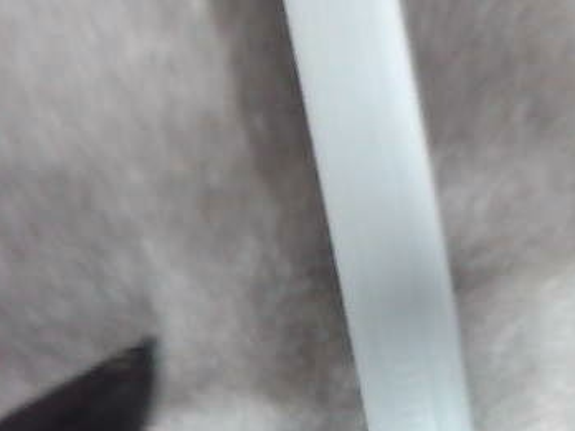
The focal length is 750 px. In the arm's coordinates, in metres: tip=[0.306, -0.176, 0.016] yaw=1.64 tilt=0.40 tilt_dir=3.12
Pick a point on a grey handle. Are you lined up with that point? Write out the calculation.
Grey handle: at (372, 194)
Spot straight below the gripper: (393, 362)
Error right in the picture ≈ -0.003 m
Error up in the picture ≈ 0.029 m
Picture right, in the arm's axes = (cos(yaw), sin(yaw)) = (cos(1.64), sin(1.64)) = (-0.069, 0.998)
Picture up, in the arm's axes = (-sin(yaw), cos(yaw)) = (-0.998, -0.069)
Move = error right * picture right + error up * picture up = -0.003 * (-0.069, 0.998) + 0.029 * (-0.998, -0.069) = (-0.029, -0.005) m
Target = tip + move = (0.306, -0.176) + (-0.029, -0.005) = (0.277, -0.181) m
Distance to move = sqrt((-0.029)^2 + (-0.005)^2) = 0.029 m
Lined up (within 0.02 m)? 0.029 >= 0.02, so no
